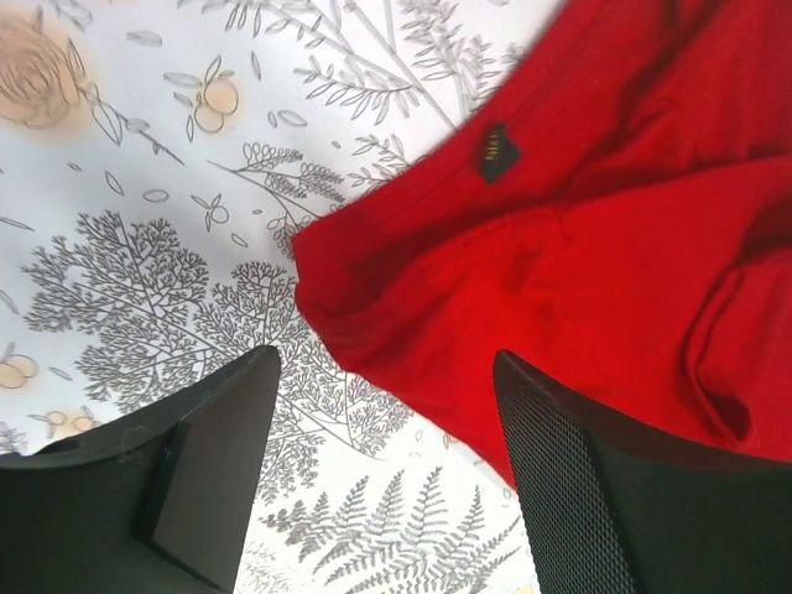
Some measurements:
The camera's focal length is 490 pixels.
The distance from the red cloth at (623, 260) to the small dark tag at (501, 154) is 2.9 inches.
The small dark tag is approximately 0.6 inches in width.
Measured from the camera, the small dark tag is 6.7 inches away.
